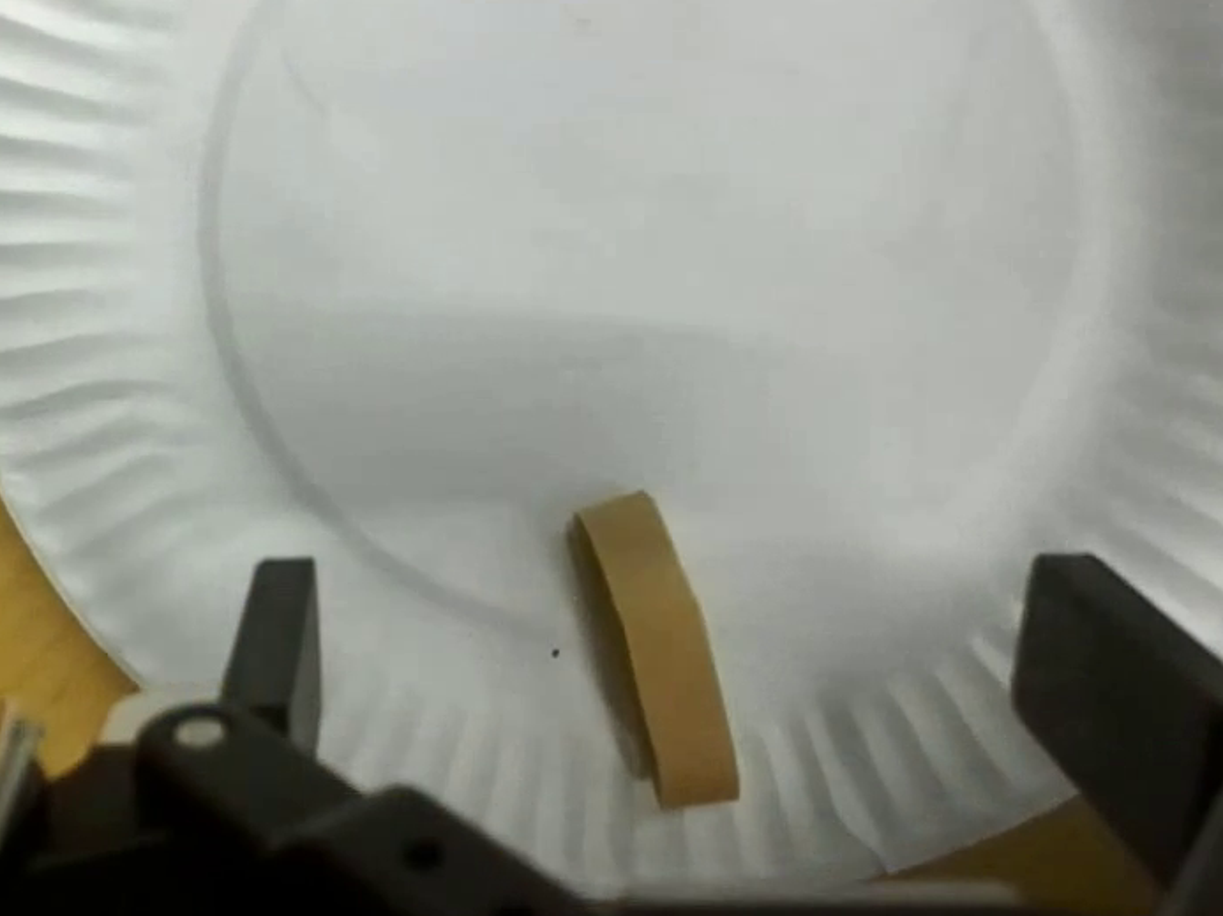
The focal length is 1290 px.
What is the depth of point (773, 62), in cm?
19.1
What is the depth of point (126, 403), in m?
0.224
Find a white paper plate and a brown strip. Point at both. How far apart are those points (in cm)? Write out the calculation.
White paper plate: pixel (641, 152), depth ≈ 19.9 cm
Brown strip: pixel (662, 646), depth ≈ 21.5 cm
Gap in the image plane ≈ 7.8 cm
Depth gap = 21.5 - 19.9 = 1.6 cm
Straight-line distance = √(gap in the image plane² + depth gap²) = √(7.8² + 1.6²) = 8.0 cm
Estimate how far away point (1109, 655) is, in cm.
13.7
